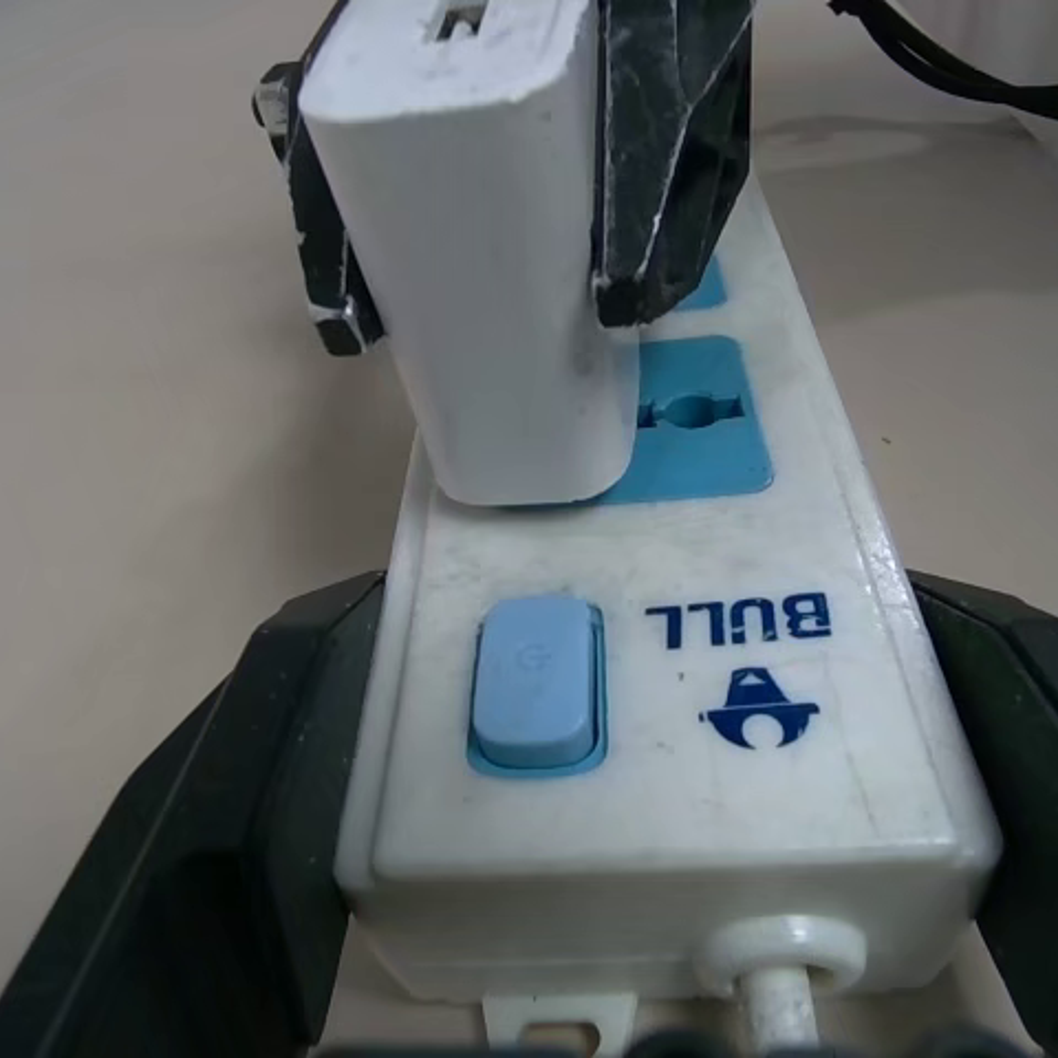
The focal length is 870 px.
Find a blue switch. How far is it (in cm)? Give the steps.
Position in the image: (538, 682)
Edge pixels: (474, 686), (602, 686)
Size in the image = 602 - 474 = 128 px
Actual size ≈ 1.2 cm
Distance = focal length * actual size / size in the image = 870 * 1.2 / 128 = 8.2 cm
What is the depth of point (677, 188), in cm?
7.8
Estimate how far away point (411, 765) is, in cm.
8.0
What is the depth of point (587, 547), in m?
0.099
